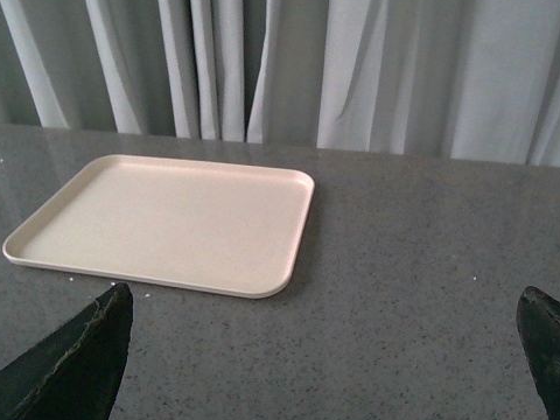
The distance between the lens and the point at <22, 270> is 472 millimetres.
The distance between the lens and the point at <72, 20> is 677 millimetres.
The distance between the lens and the point at <208, 195> is 580 millimetres.
The distance between the lens and the point at <363, 58> is 576 millimetres.
The distance between the lens and the point at <176, 111> is 700 millimetres.
